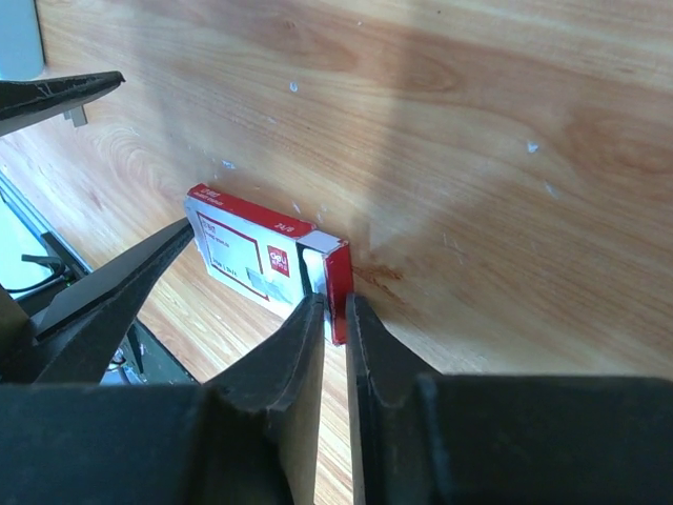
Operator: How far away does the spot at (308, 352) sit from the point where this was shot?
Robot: 95 millimetres
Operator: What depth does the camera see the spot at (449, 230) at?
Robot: 111 millimetres
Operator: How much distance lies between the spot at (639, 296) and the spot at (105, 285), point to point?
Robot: 162 millimetres
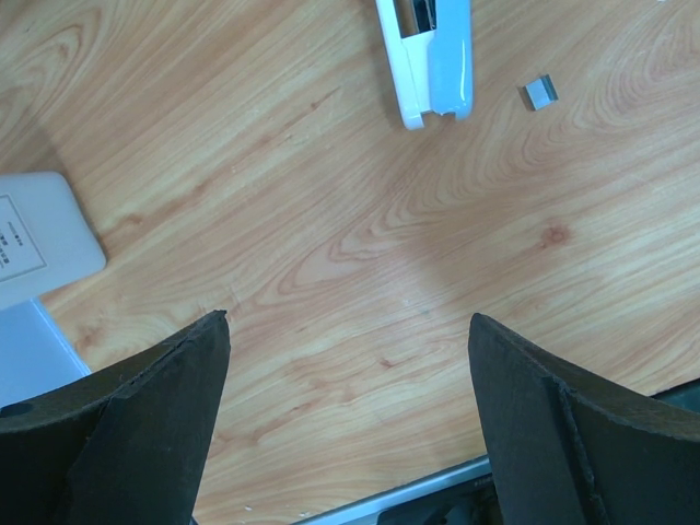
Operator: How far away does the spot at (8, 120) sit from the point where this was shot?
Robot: 326 millimetres
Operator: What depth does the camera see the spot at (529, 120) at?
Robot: 257 millimetres
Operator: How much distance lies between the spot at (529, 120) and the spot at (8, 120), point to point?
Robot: 343 millimetres
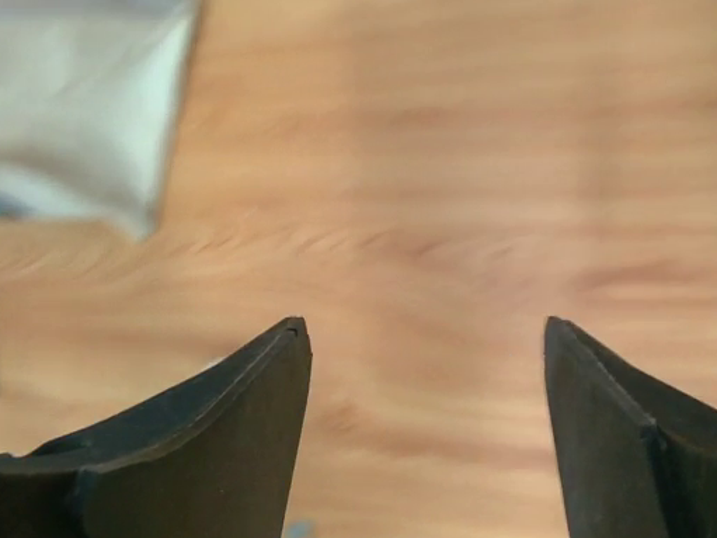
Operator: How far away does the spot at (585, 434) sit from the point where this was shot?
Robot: 103 millimetres
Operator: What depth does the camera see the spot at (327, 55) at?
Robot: 311 millimetres
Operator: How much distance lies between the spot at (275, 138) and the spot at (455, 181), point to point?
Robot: 106 millimetres
